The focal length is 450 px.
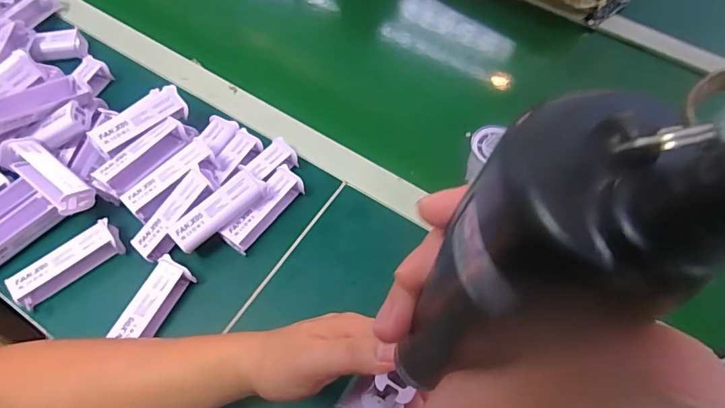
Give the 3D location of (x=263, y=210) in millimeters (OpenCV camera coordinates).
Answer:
(-104, 7, 475)

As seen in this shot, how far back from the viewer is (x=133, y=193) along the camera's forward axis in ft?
1.489

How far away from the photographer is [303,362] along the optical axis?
0.292m

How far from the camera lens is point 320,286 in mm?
466

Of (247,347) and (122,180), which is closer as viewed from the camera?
(247,347)

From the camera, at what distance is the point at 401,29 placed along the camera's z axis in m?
2.265

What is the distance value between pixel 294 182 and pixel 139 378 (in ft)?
0.775

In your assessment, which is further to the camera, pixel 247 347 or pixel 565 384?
pixel 247 347

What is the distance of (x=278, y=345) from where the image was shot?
1.040 ft

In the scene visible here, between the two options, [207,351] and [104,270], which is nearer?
[207,351]

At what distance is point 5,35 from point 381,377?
0.617 m

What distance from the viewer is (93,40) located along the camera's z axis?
24.25 inches

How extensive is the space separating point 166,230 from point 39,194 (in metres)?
0.146

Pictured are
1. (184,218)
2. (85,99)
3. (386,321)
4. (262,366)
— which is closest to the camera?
(386,321)

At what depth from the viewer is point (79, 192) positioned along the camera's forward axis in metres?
0.441

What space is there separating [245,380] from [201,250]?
0.623 ft

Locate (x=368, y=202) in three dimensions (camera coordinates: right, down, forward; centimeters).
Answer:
(0.6, -0.2, 51.0)

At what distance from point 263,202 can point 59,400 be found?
236mm

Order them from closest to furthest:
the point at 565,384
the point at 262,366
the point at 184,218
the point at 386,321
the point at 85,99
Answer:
the point at 565,384 < the point at 386,321 < the point at 262,366 < the point at 184,218 < the point at 85,99

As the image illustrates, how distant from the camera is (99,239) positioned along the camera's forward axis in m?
0.447

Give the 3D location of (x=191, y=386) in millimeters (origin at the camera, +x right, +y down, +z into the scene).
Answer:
(-123, 132, 326)

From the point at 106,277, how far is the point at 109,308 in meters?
0.032

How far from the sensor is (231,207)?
1.481ft
